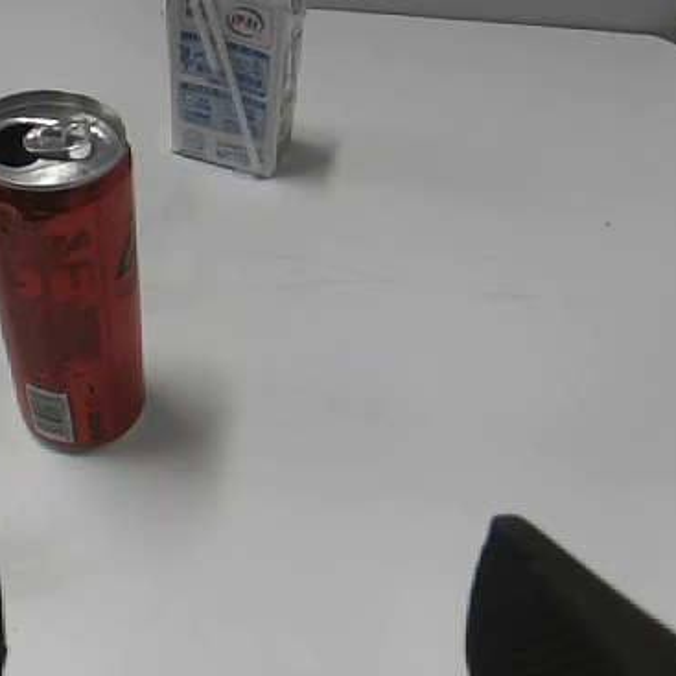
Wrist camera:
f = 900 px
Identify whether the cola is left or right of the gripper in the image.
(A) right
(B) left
(B) left
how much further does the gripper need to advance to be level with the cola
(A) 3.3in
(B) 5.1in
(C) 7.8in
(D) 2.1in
(C) 7.8in
